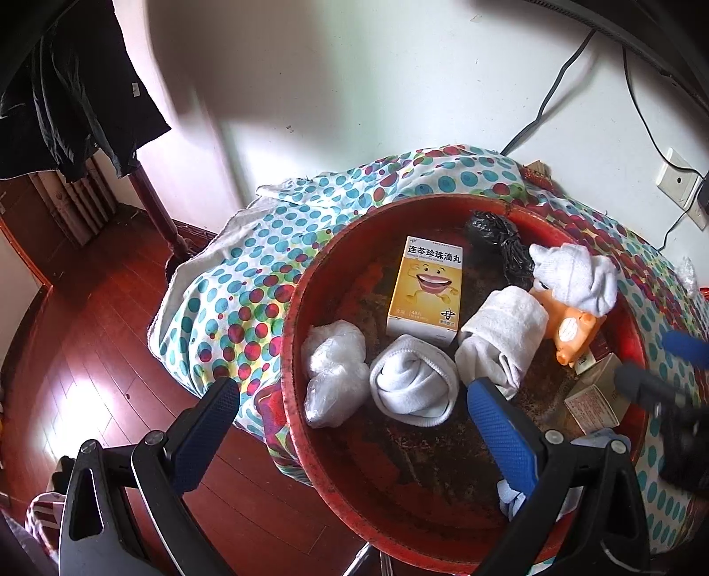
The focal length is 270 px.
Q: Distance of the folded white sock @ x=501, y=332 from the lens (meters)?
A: 0.157
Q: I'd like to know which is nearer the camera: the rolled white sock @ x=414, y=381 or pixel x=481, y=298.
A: rolled white sock @ x=414, y=381
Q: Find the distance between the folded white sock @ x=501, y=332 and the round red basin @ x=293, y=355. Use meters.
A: 0.134
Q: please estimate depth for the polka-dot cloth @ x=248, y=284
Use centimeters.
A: 37.8
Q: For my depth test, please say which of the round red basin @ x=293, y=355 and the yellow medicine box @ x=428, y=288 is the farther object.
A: yellow medicine box
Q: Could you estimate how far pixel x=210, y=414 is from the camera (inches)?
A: 3.1
